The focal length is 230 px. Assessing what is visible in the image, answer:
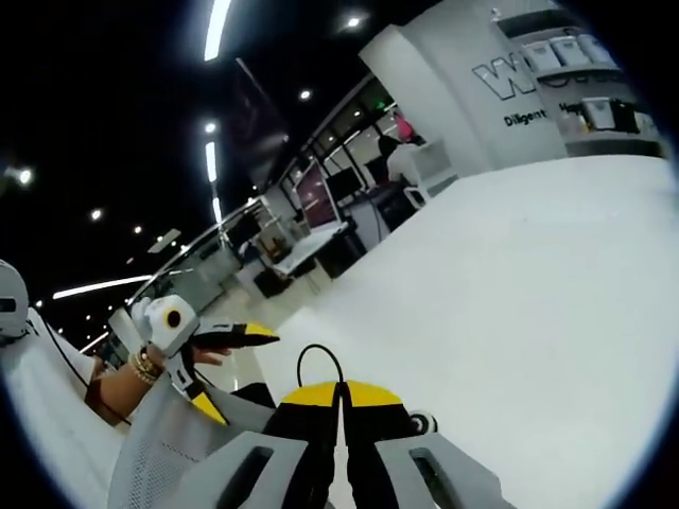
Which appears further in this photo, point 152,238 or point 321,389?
point 152,238

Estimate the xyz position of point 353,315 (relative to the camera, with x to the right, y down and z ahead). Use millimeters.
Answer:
(24, 94, 454)

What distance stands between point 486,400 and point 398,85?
9.226ft

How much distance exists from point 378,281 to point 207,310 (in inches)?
202.17

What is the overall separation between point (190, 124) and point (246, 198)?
3003mm

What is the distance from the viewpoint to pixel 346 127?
3538mm

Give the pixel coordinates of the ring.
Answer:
(319, 366)

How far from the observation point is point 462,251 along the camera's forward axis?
42.8 cm

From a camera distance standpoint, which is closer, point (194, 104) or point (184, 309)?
point (184, 309)

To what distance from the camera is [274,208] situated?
4945 mm

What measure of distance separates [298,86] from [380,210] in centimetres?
242.3

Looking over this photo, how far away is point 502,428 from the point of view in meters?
0.126

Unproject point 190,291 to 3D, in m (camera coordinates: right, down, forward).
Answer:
(-3.480, 0.491, 4.282)

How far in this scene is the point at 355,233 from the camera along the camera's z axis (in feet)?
2.898

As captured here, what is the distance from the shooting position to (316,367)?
0.364m

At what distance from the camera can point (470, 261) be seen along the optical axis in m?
0.383

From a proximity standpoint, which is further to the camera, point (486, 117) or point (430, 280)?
point (486, 117)

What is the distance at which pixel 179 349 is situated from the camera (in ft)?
0.748
